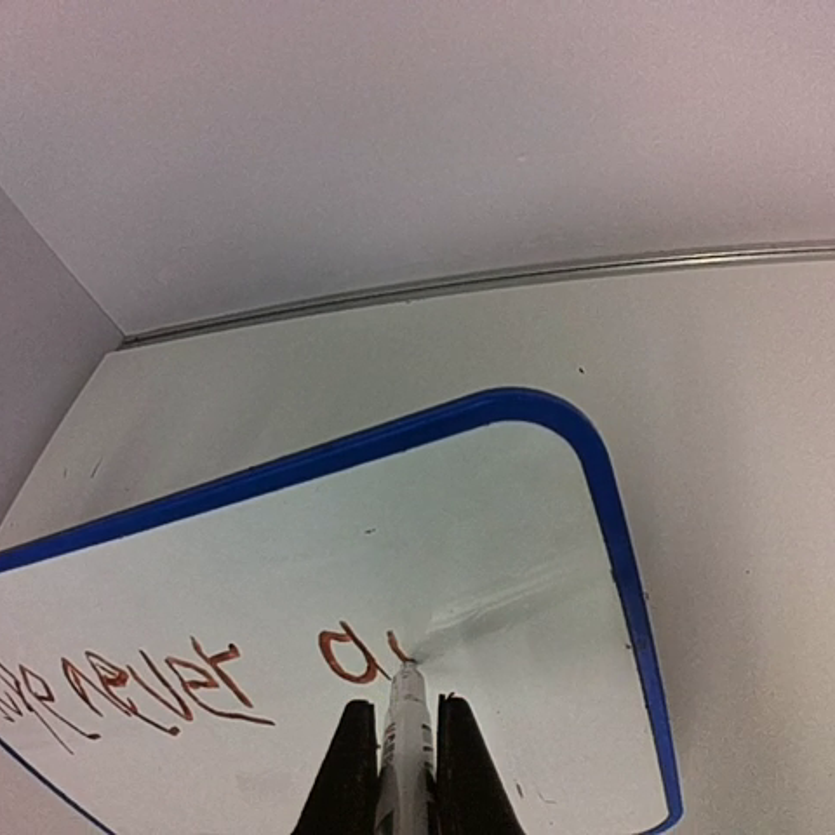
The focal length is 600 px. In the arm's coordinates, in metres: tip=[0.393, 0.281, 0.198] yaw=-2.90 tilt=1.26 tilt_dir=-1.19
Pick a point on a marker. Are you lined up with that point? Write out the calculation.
Marker: at (407, 700)
Where the gripper would land if it went straight down: (424, 719)
Gap right in the image ≈ 0.000 m
Gap up in the image ≈ 0.002 m
Image right, in the arm's axes = (cos(yaw), sin(yaw)) = (cos(-2.90), sin(-2.90)) = (-0.971, -0.239)
Image up, in the arm's axes = (-sin(yaw), cos(yaw)) = (0.239, -0.971)
Move = gap right · image right + gap up · image up = 0.000 · (-0.971, -0.239) + 0.002 · (0.239, -0.971) = (0.000, -0.002) m
Target = tip + move = (0.393, 0.281) + (0.000, -0.002) = (0.393, 0.279) m
Distance to move = √(0.000² + (-0.002)²) = 0.002 m
Lined up (within 0.02 m)? 0.002 < 0.02, so yes
